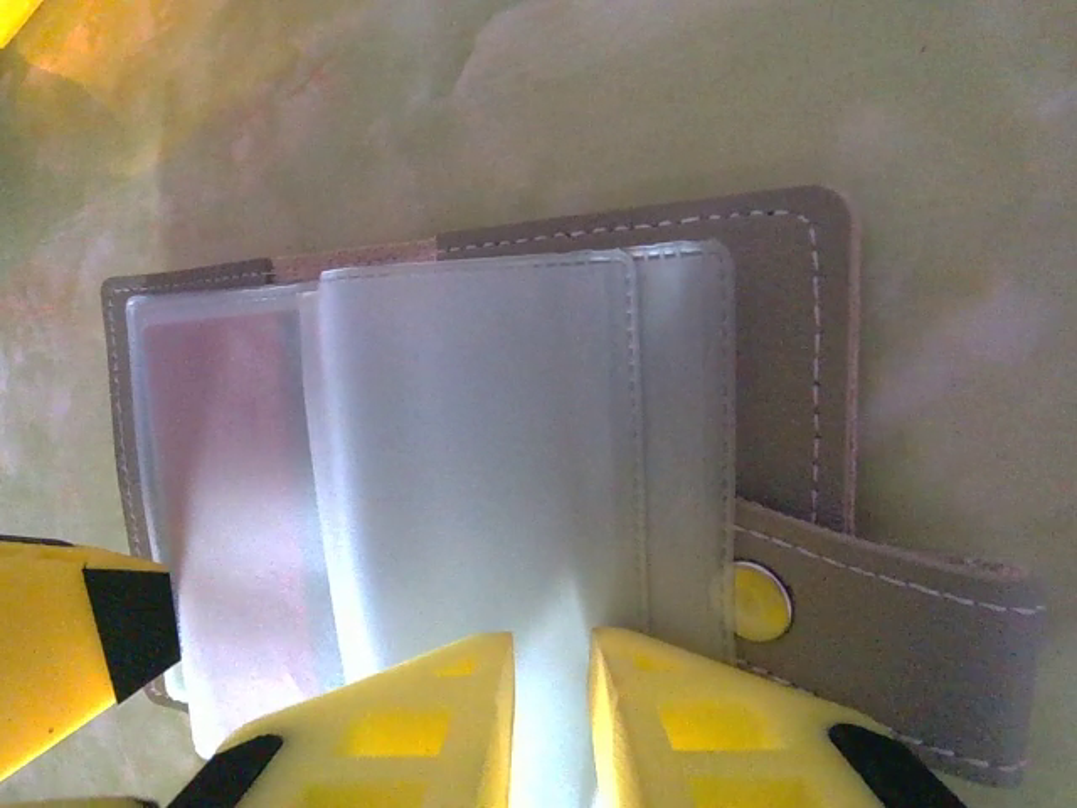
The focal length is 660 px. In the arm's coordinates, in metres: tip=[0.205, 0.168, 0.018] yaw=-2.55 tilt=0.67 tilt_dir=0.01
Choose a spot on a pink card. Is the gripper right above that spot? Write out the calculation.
Pink card: pixel (221, 457)
Going straight down, the gripper lands at: (555, 662)
Gap right in the image ≈ -0.079 m
Gap up in the image ≈ 0.024 m
Image right, in the arm's axes = (cos(yaw), sin(yaw)) = (cos(-2.55), sin(-2.55)) = (-0.830, -0.558)
Image up, in the arm's axes = (-sin(yaw), cos(yaw)) = (0.558, -0.830)
Move = gap right × image right + gap up × image up = -0.079 × (-0.830, -0.558) + 0.024 × (0.558, -0.830) = (0.079, 0.024) m
New position = tip + move = (0.205, 0.168) + (0.079, 0.024) = (0.284, 0.192) m
Length of the move = √(0.079² + 0.024²) = 0.083 m
Lined up (within 0.02 m)? 0.083 ≥ 0.02, so no
